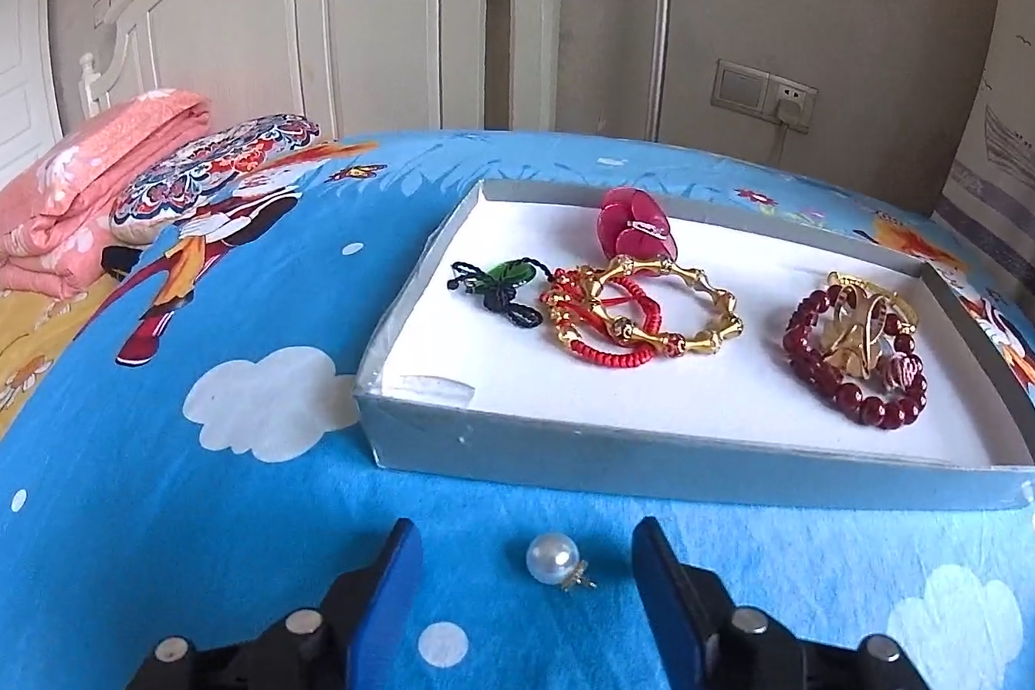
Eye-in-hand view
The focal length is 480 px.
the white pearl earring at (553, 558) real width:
0.5 inches
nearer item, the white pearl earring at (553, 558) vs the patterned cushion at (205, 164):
the white pearl earring
